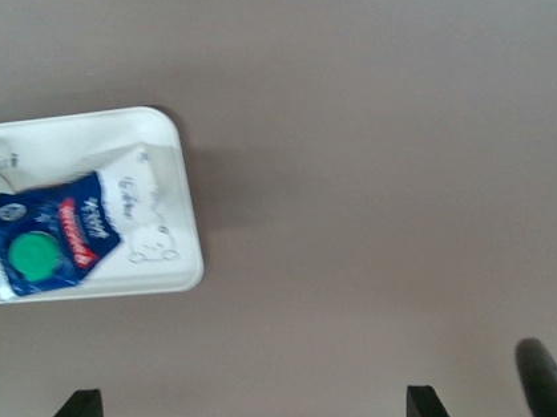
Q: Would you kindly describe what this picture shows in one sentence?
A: A white tray holding a blue and white package with a round green cap sits at the left of a plain greyish surface, with dark gripper parts visible along the bottom edge.
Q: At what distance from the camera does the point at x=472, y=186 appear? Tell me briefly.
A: Maybe 55.3 cm.
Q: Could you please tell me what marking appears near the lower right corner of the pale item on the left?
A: It has a simple line drawing of a bear-like animal.
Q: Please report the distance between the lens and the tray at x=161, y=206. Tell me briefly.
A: Its depth is about 58.6 cm.
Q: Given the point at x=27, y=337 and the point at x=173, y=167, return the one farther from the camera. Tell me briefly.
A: Farther: the point at x=27, y=337
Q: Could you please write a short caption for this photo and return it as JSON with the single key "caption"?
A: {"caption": "A blue and white package with a green cap on a white tray"}
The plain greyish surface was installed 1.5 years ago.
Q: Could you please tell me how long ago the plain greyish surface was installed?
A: It was installed 1.5 years ago.
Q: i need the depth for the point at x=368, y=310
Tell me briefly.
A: The depth is 62.1 cm.
